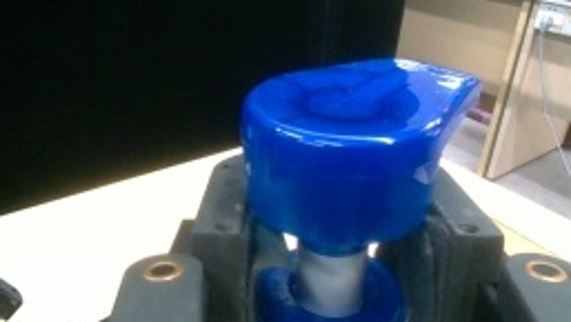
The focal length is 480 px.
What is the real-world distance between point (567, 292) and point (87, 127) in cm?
137.6

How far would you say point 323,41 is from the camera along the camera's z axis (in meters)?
1.52

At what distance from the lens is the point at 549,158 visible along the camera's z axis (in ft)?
6.62

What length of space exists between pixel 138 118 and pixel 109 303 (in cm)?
105.8

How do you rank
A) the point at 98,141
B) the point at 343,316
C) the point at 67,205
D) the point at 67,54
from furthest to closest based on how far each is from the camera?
1. the point at 98,141
2. the point at 67,54
3. the point at 67,205
4. the point at 343,316

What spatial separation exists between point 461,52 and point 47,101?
4.550ft

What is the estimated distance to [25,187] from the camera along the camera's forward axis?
50.41 inches

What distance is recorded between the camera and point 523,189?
179.1 cm

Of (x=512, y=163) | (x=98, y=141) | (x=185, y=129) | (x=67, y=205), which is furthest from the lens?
(x=512, y=163)

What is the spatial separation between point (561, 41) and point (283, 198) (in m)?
1.72

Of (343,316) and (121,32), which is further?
(121,32)

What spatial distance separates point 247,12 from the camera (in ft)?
4.70

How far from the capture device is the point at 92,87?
1.26 m

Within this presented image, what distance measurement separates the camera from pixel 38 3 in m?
1.10

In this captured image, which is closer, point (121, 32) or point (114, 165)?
point (121, 32)

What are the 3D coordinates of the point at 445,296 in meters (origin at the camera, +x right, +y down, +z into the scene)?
(0.025, 0.021, 0.076)

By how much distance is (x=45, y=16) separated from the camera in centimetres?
112.5

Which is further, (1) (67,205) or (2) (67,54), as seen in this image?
(2) (67,54)

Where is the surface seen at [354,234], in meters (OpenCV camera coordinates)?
(0.009, 0.009, 0.062)

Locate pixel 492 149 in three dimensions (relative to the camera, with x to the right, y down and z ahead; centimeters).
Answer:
(75.5, -4.1, 177.0)

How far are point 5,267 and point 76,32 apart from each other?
90.5 cm

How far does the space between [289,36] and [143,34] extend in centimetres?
48.0

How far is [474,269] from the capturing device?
0.07m
